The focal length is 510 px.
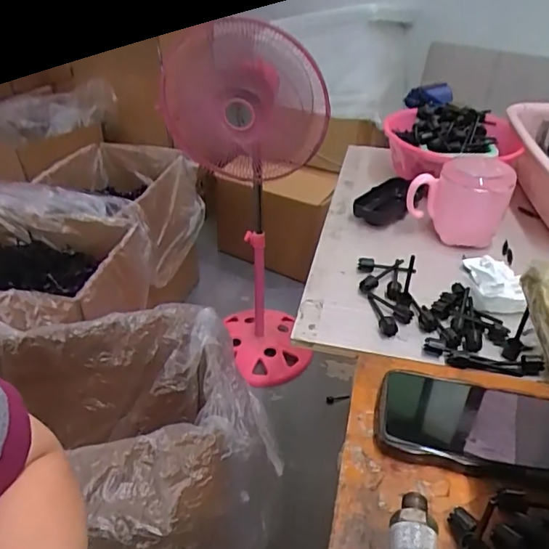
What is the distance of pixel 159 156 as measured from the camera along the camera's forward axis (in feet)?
5.022

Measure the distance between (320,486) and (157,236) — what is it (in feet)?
2.409

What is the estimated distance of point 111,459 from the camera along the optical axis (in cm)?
67.2

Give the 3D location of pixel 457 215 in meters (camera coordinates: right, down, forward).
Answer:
(0.212, -0.069, 0.595)

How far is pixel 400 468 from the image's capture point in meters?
0.366

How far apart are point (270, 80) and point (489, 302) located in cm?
70.3

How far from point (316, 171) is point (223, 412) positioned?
1098mm

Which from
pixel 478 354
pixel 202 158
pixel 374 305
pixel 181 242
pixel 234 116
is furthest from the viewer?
pixel 181 242

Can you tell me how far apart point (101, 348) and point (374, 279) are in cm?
55.8

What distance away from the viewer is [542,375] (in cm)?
44.3

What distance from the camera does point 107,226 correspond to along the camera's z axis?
3.768 feet

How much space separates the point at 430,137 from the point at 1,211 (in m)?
1.012

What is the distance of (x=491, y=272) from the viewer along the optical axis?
1.650 feet

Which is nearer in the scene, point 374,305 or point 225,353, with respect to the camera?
point 374,305

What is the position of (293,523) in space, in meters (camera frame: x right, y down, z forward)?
(0.038, 0.517, 1.065)

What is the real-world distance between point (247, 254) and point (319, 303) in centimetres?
131.2

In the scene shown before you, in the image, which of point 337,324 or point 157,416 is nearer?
point 337,324

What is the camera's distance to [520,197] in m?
0.654

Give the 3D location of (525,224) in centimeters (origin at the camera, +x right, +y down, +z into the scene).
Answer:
(33.9, -6.8, 69.3)

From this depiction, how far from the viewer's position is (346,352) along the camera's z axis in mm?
473

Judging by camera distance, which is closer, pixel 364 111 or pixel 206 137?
pixel 206 137

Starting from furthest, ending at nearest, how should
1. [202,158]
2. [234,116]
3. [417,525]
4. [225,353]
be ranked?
[202,158], [234,116], [225,353], [417,525]

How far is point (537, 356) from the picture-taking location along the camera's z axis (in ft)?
1.480
